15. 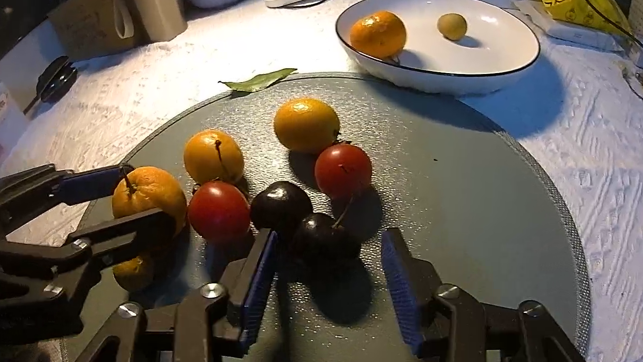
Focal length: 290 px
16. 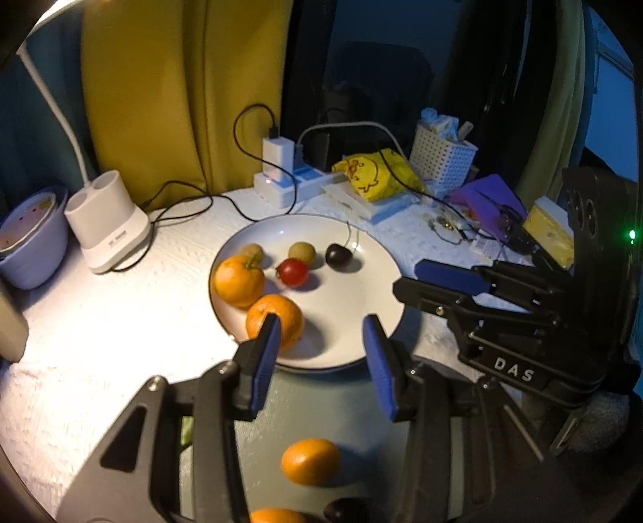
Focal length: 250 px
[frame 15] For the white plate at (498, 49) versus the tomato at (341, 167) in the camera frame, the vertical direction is up.
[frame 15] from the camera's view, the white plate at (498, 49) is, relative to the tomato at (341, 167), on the right.
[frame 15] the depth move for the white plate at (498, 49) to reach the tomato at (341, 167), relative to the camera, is closer
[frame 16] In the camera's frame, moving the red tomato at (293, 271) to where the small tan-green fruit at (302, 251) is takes 0.3 inches right, 0.7 inches up and 0.7 inches forward.
